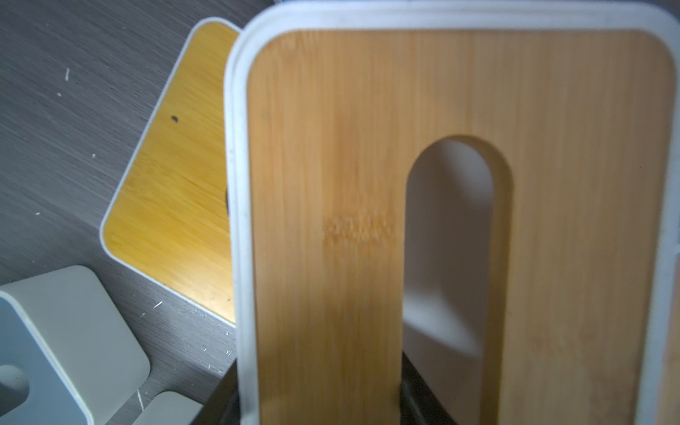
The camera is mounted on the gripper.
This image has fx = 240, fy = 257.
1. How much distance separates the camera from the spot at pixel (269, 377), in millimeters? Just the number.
63
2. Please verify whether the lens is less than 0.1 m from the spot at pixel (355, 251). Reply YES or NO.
YES
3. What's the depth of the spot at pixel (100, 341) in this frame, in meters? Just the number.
0.193
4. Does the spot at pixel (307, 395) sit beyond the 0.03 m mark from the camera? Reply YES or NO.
YES
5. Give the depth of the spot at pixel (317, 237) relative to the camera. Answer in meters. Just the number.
0.060
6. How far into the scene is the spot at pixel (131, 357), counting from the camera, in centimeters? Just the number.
21.0
